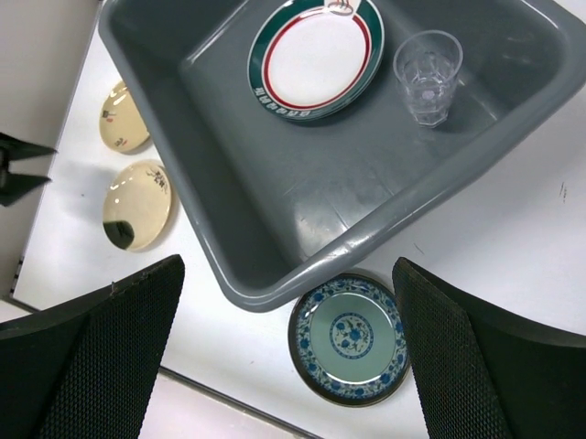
(1) hmm, the bin near 275,183... left of my hand or right? Return JSON.
Solution: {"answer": "left"}
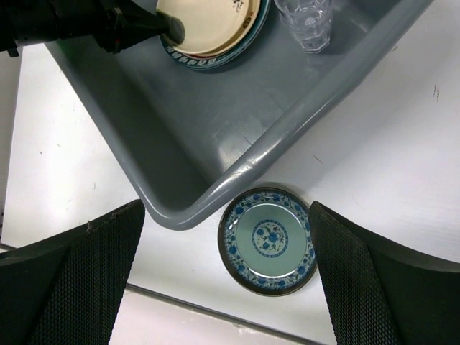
(2) hmm, the teal plate near 270,241... left of my hand or right? Return JSON.
Solution: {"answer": "right"}
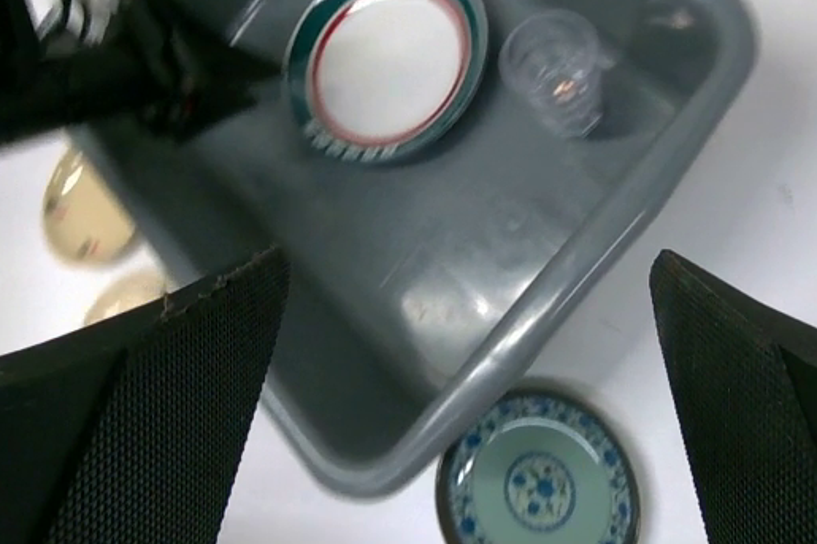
(3) hmm, the teal plate near 538,490... left of my hand or right? Return JSON.
Solution: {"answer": "right"}
